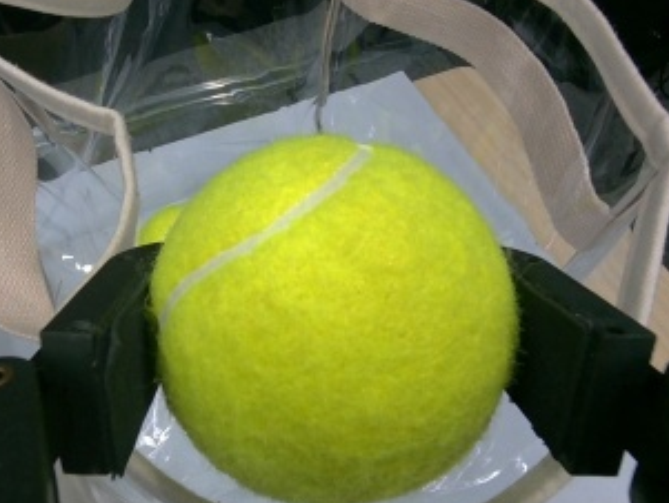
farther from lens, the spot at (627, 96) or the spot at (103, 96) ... The spot at (103, 96)
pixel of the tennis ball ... (334, 319)
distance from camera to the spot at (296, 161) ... 77 millimeters
